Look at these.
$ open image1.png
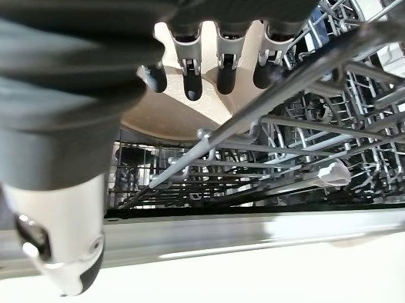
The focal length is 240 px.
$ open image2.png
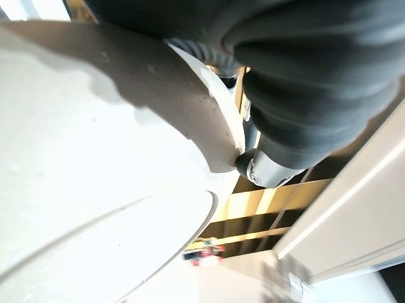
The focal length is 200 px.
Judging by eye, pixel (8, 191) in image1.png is 6.1 cm from the camera.
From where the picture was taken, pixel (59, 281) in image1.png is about 8.3 cm away.
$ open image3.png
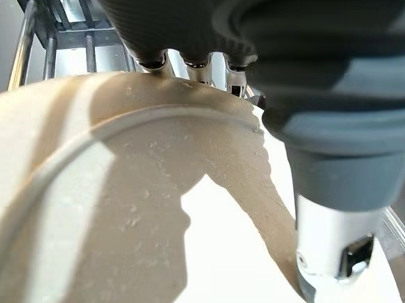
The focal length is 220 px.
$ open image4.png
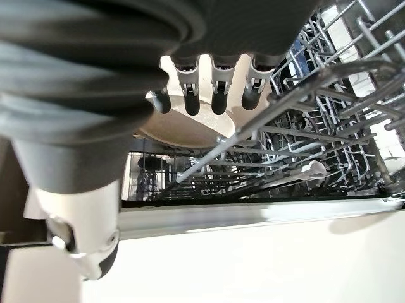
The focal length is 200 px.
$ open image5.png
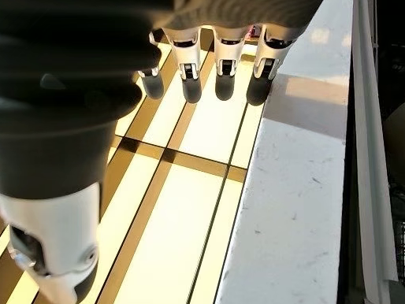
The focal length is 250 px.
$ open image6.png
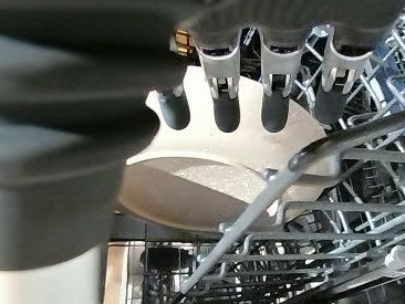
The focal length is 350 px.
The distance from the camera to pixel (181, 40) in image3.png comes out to 8.2 cm.
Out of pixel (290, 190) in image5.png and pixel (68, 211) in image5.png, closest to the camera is pixel (68, 211) in image5.png.
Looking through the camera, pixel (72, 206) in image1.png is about 6.7 cm away.
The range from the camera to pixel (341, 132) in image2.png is 6.3 cm.
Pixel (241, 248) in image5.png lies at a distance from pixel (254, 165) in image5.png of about 3.6 cm.
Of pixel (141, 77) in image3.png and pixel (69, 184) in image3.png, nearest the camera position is pixel (69, 184) in image3.png.
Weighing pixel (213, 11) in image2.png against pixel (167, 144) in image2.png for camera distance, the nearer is pixel (213, 11) in image2.png.
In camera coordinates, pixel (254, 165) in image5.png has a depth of 11.1 cm.
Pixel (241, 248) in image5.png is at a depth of 9.5 cm.
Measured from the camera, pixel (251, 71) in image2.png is 6.5 cm away.
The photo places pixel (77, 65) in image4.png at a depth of 4.4 cm.
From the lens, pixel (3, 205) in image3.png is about 7.4 cm away.
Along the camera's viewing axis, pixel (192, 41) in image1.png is 12.9 cm out.
